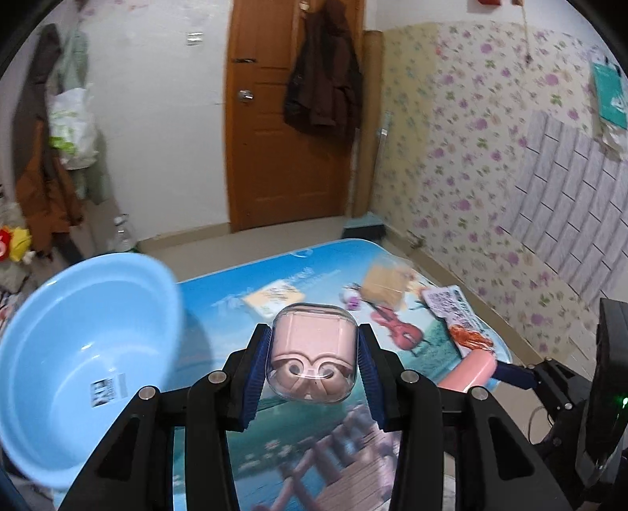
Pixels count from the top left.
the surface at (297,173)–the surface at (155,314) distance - 153 cm
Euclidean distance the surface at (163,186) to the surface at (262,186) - 65 cm
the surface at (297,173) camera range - 160 cm
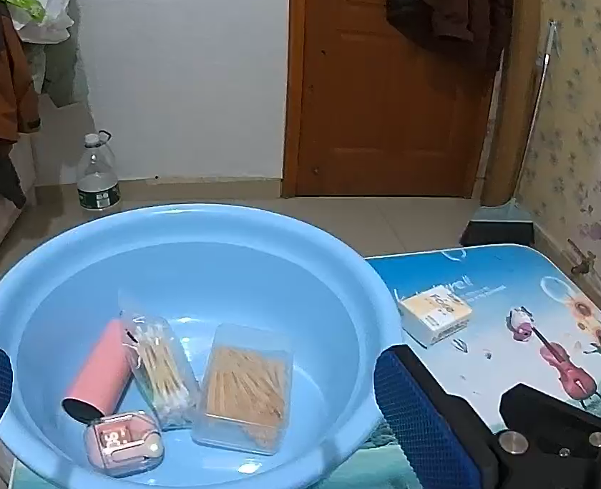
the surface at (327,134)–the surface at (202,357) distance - 145 cm
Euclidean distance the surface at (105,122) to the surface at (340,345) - 150 cm
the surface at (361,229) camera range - 165 cm
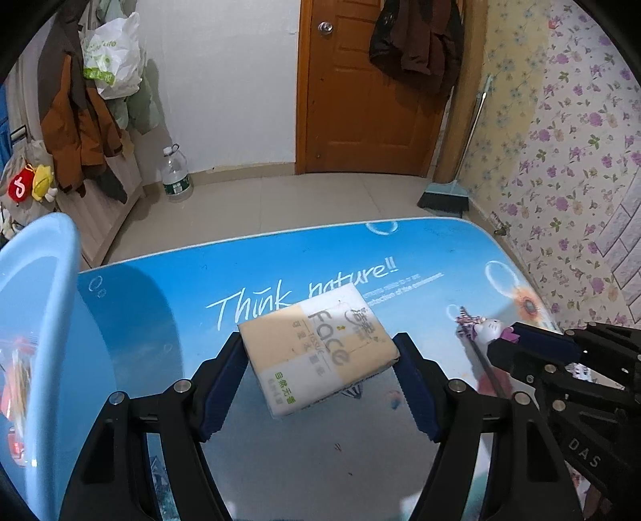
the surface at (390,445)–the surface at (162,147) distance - 162 cm
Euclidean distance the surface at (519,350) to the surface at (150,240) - 134 cm
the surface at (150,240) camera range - 101 cm
